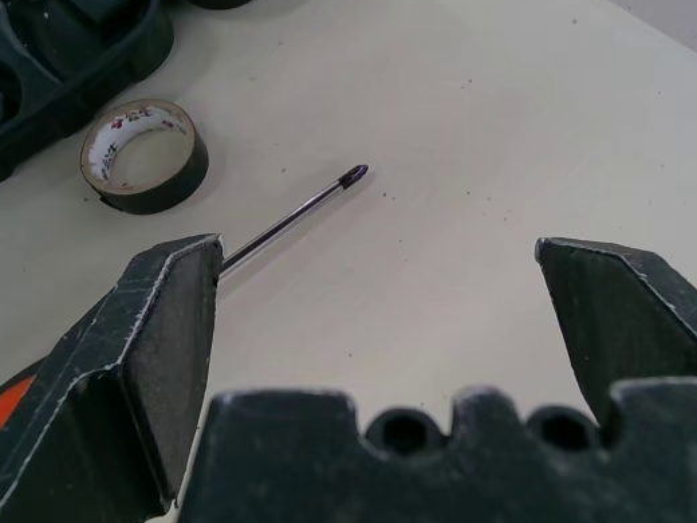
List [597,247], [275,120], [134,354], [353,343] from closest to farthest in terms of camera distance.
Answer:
[134,354] → [597,247] → [353,343] → [275,120]

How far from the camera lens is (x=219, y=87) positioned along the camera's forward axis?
264 mm

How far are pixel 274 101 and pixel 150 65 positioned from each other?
66mm

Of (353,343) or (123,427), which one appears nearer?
(123,427)

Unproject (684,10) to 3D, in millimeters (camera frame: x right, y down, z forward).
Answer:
(167, -125, 258)

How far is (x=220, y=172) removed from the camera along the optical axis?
0.25 m

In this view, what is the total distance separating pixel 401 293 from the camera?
0.22 metres

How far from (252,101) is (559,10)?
0.16 meters

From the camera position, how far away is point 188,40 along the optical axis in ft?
0.91

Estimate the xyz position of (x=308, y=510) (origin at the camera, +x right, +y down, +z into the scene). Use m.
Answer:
(-0.003, 0.020, 0.044)

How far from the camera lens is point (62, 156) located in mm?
258

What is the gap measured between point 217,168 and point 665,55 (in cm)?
21.9

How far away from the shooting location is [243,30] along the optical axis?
27.6cm

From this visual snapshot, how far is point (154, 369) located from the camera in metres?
0.07

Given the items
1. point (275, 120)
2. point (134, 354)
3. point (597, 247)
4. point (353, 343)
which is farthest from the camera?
point (275, 120)

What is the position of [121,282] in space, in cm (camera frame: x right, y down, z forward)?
(-3.1, 0.3, 7.3)

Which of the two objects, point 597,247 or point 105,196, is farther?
point 105,196

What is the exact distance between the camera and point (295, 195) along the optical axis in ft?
0.78

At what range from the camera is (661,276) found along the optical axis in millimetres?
73

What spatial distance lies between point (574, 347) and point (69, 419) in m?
0.08

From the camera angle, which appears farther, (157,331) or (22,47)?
(22,47)

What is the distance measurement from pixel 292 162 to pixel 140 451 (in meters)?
0.19
